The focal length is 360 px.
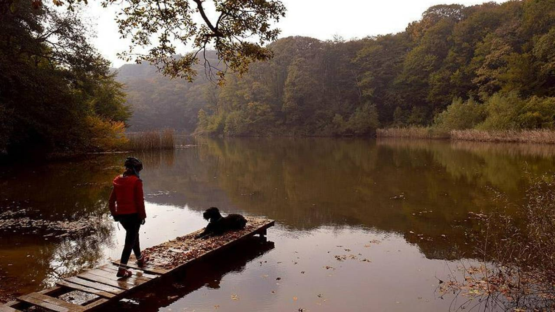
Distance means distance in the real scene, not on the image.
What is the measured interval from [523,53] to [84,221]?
4811 cm

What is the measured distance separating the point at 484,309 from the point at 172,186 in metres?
12.4

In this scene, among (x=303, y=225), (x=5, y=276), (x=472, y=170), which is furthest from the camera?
(x=472, y=170)

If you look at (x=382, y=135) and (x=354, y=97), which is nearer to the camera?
(x=382, y=135)

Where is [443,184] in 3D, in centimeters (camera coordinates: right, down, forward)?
(636, 109, 1381)

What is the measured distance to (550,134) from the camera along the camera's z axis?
1136 inches

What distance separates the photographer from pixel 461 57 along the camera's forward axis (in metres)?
50.6

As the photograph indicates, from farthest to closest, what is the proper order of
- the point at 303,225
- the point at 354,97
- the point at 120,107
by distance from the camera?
the point at 354,97
the point at 120,107
the point at 303,225

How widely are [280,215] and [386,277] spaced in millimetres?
4540

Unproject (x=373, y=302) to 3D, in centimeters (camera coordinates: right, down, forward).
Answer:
(131, 199, 490)

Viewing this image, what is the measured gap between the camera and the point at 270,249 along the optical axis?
23.4 feet

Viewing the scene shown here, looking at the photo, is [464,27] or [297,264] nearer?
[297,264]

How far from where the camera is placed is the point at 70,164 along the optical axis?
2086 cm

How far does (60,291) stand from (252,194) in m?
8.21

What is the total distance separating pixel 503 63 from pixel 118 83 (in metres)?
45.1

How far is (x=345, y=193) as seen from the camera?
12.6m

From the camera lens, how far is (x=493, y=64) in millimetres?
45031

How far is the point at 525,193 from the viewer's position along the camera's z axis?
11.4m

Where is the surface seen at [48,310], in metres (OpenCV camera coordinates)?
(-2.66, 1.80, 4.18)

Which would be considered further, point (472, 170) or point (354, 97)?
point (354, 97)

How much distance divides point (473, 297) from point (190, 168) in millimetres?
17065

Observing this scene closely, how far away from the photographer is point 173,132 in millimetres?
33750

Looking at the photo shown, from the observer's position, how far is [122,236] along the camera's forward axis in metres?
7.88
